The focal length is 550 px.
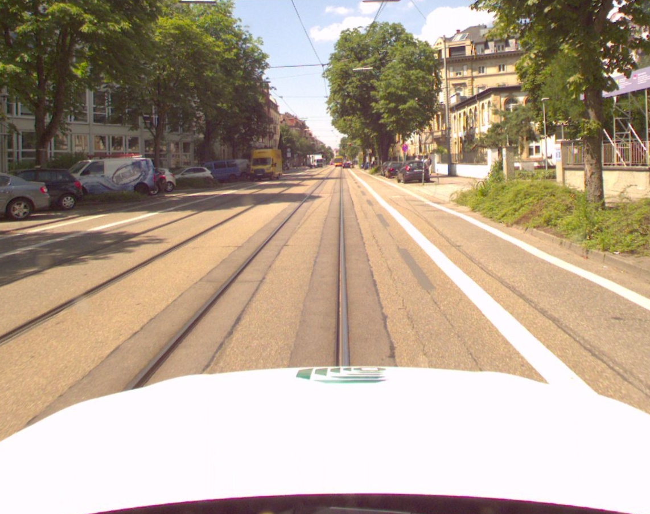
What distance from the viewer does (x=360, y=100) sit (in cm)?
6065

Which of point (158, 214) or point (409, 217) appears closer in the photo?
point (409, 217)

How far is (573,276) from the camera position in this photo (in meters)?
7.23

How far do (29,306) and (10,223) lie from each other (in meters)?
11.3

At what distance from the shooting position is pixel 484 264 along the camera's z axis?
811 centimetres

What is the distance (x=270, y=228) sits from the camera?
12736 millimetres

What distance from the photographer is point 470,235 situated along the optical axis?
11094mm

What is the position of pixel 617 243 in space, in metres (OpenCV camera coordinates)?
(4.67, -0.24, 8.79)

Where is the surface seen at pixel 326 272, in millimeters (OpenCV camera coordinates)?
(32, 173, 7699)

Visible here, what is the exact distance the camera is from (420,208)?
1742cm

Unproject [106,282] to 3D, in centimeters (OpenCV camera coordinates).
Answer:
(-285, 29, 743)

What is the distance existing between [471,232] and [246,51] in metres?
37.6

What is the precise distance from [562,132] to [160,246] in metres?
44.4

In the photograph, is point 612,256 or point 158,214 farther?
point 158,214

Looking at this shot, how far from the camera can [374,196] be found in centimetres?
2370

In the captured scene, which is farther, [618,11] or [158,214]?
[158,214]

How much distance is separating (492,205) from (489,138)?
32846 mm

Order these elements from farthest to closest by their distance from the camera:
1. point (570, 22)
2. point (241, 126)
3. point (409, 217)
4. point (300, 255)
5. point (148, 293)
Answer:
point (241, 126), point (409, 217), point (570, 22), point (300, 255), point (148, 293)

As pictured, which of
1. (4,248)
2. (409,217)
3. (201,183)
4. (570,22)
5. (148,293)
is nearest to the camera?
(148,293)

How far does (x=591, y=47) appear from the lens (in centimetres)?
954

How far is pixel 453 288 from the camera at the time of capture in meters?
6.49

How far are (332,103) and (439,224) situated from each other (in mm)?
54656

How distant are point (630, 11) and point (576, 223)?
4132 mm
